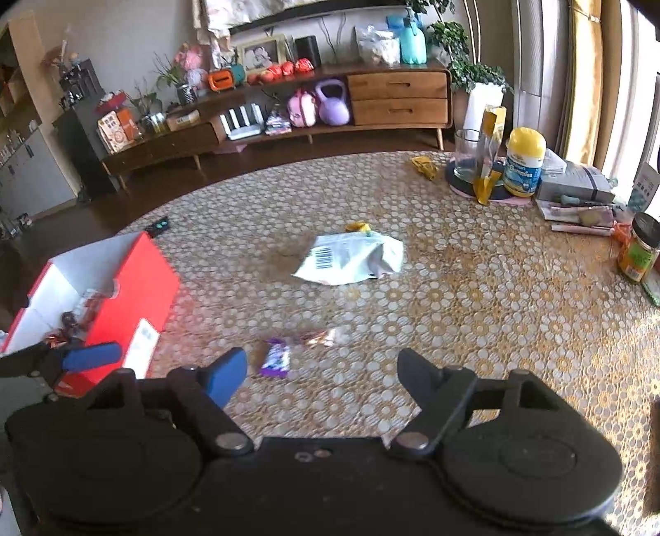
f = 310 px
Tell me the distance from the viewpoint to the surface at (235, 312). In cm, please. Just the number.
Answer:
38
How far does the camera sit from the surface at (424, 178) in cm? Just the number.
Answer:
50
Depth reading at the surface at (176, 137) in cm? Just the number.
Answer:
169
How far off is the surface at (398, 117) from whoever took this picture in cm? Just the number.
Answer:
141
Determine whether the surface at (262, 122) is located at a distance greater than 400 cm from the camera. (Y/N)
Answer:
N
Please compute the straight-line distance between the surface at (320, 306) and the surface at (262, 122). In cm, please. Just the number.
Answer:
170
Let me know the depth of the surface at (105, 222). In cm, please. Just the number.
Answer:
182
